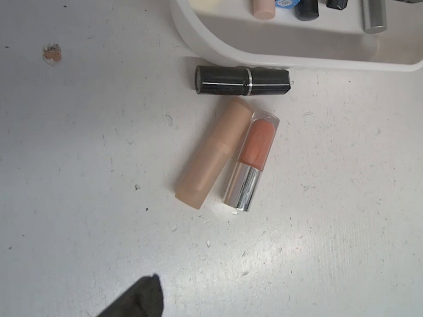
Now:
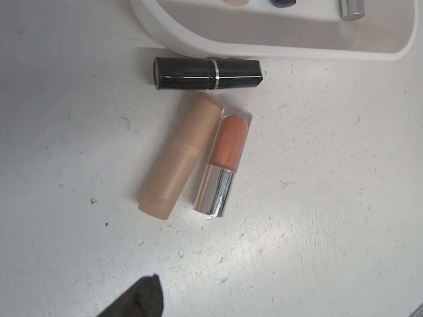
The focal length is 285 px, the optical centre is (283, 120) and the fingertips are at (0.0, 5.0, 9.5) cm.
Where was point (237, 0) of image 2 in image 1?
[264, 15]
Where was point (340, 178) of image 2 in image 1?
[359, 186]
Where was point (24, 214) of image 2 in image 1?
[81, 193]
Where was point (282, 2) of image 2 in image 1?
[305, 16]
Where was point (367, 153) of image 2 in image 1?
[386, 164]
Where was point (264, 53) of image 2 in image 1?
[289, 63]
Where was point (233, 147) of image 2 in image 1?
[261, 148]
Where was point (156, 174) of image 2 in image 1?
[191, 167]
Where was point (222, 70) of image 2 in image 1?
[254, 78]
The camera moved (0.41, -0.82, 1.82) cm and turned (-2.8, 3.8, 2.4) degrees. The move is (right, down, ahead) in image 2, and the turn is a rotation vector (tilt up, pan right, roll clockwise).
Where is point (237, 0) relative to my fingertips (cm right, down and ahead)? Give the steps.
Same point in image 1: (264, 15)
Lens distortion: small
Corrected for the turn = (264, 15) rotated by (2.8, -3.8, -2.4) degrees = (240, -1)
Disparity in x = 240 - 237 = 3 px, too small to triangulate
Estimated depth ≈ 23.1 cm
Right of the camera ≈ -3.7 cm
Down from the camera ≈ -9.2 cm
Offset = (right, down, depth) - fingertips = (-3.7, -9.2, 23.1) - (0.0, 5.0, 9.5) = (-3.7, -14.2, 13.6) cm
If I closed now, would that point be between the fingertips? no
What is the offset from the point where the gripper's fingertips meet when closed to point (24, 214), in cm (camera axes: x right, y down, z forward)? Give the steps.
Same point in image 1: (81, 193)
Lens distortion: small
Corrected for the turn = (81, 193) rotated by (2.8, -3.8, -2.4) degrees = (57, 191)
Disparity in x = 57 - 24 = 33 px
Pixels from centre = 57 - 283 = -226 px
Depth = (focal length * move right - pixels from centre * move ahead) / disparity = (285 * 0.41 - (-226) * 1.82) / 33 = (116.85 - (-411.32)) / 33 = 528.17 / 33 = 16.0 cm
Right of the camera ≈ -14.6 cm
Down from the camera ≈ 4.9 cm
Offset = (right, down, depth) - fingertips = (-14.6, 4.9, 16.0) - (0.0, 5.0, 9.5) = (-14.6, -0.1, 6.5) cm
If I closed now, would that point be between the fingertips? no
